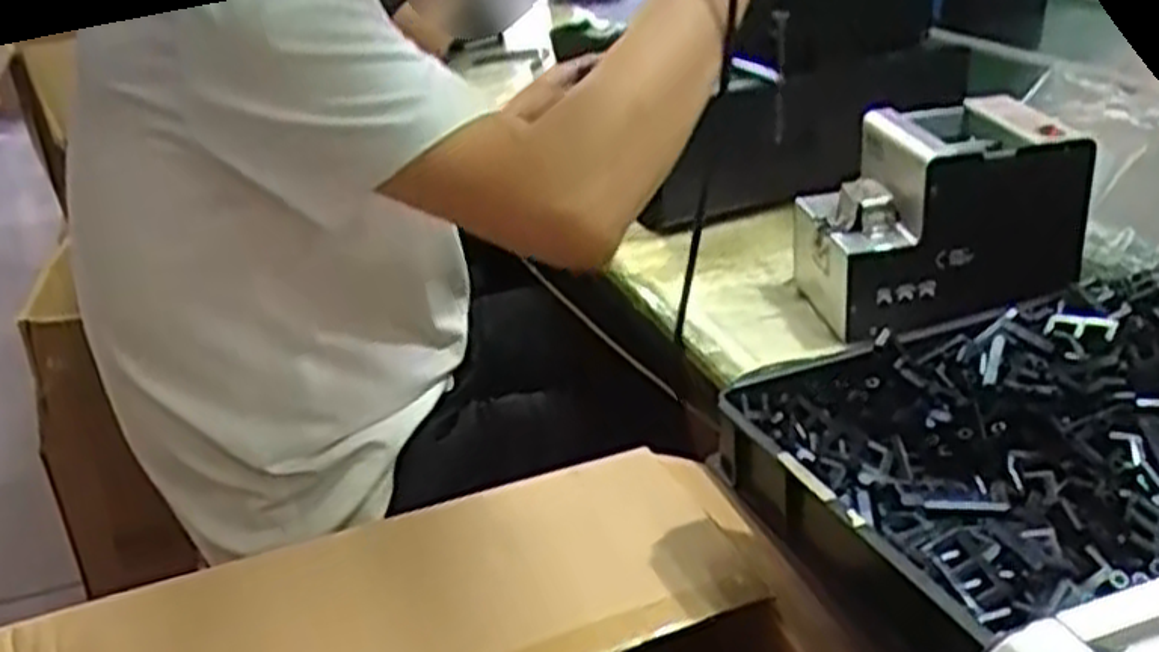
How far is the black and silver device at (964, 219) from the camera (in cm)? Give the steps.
Opposite edges: (793, 219), (1087, 219)
True span ≈ 22.7 cm
Span in pixels = 1087 - 793 = 294 px
Focal length ≈ 1060 px
Depth = focal length × true span / span in pixels = 1060 × 22.7 / 294 = 81.8 cm
